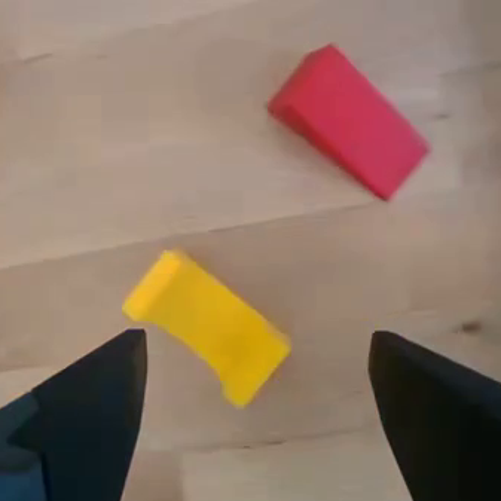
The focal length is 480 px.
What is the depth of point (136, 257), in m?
0.21
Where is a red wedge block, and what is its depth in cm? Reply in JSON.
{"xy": [350, 121], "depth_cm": 18.2}
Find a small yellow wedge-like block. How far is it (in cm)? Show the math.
Position in the image: (208, 327)
Opposite edges: (145, 276), (268, 376)
Apparent size = sqrt((268 - 145)^2 + (376 - 276)^2) = 159 px
Physical size ≈ 5.8 cm
Depth = focal length * physical size / apparent size = 480 * 5.8 / 159 = 17.5 cm
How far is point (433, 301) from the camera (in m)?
0.20
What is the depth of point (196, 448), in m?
0.21
